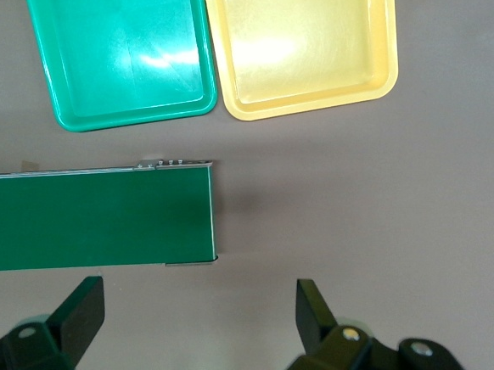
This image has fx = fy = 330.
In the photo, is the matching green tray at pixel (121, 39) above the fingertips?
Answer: yep
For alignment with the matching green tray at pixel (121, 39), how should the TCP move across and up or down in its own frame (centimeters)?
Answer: 14.3 centimeters left; 21.5 centimeters up
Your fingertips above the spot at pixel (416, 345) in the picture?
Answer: yep
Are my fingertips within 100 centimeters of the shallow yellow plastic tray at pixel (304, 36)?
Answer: yep
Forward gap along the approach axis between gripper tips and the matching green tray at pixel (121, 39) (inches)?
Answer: 14.4 inches
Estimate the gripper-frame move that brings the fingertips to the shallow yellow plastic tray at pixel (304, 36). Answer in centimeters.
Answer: 13.6 centimeters right; 22.0 centimeters up; 36.1 centimeters forward
